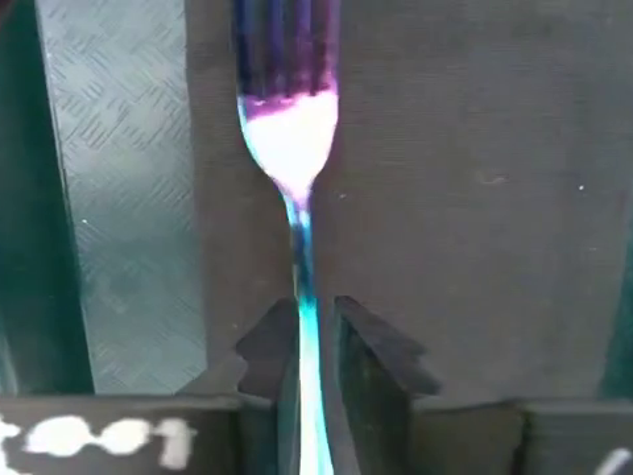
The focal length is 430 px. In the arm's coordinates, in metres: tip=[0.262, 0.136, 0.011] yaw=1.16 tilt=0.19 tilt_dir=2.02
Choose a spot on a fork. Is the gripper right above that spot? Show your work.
Fork: pixel (294, 126)
Going straight down, the gripper lands at: (309, 294)
Error right in the picture ≈ -0.005 m
Error up in the picture ≈ 0.048 m
Picture right, in the arm's axes = (cos(yaw), sin(yaw)) = (cos(1.16), sin(1.16)) = (0.399, 0.917)
Picture up, in the arm's axes = (-sin(yaw), cos(yaw)) = (-0.917, 0.399)
Move = error right * picture right + error up * picture up = -0.005 * (0.399, 0.917) + 0.048 * (-0.917, 0.399) = (-0.046, 0.015) m
New position = tip + move = (0.262, 0.136) + (-0.046, 0.015) = (0.216, 0.151) m
Length of the move = sqrt((-0.046)^2 + 0.015^2) = 0.048 m
Lined up (within 0.02 m)? 0.048 >= 0.02, so no
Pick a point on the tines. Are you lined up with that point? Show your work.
Tines: pixel (281, 53)
Going straight down, the gripper lands at: (309, 294)
Error right in the picture ≈ -0.009 m
Error up in the picture ≈ 0.065 m
Picture right, in the arm's axes = (cos(yaw), sin(yaw)) = (cos(1.16), sin(1.16)) = (0.399, 0.917)
Picture up, in the arm's axes = (-sin(yaw), cos(yaw)) = (-0.917, 0.399)
Move = error right * picture right + error up * picture up = -0.009 * (0.399, 0.917) + 0.065 * (-0.917, 0.399) = (-0.063, 0.018) m
New position = tip + move = (0.262, 0.136) + (-0.063, 0.018) = (0.199, 0.154) m
Length of the move = sqrt((-0.063)^2 + 0.018^2) = 0.066 m
Lined up (within 0.02 m)? 0.066 >= 0.02, so no
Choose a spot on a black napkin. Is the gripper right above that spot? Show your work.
Black napkin: pixel (476, 198)
Going straight down, the gripper lands at: (309, 294)
Error right in the picture ≈ 0.050 m
Error up in the picture ≈ 0.027 m
Picture right, in the arm's axes = (cos(yaw), sin(yaw)) = (cos(1.16), sin(1.16)) = (0.399, 0.917)
Picture up, in the arm's axes = (-sin(yaw), cos(yaw)) = (-0.917, 0.399)
Move = error right * picture right + error up * picture up = 0.050 * (0.399, 0.917) + 0.027 * (-0.917, 0.399) = (-0.005, 0.057) m
New position = tip + move = (0.262, 0.136) + (-0.005, 0.057) = (0.257, 0.193) m
Length of the move = sqrt((-0.005)^2 + 0.057^2) = 0.057 m
Lined up (within 0.02 m)? 0.057 >= 0.02, so no
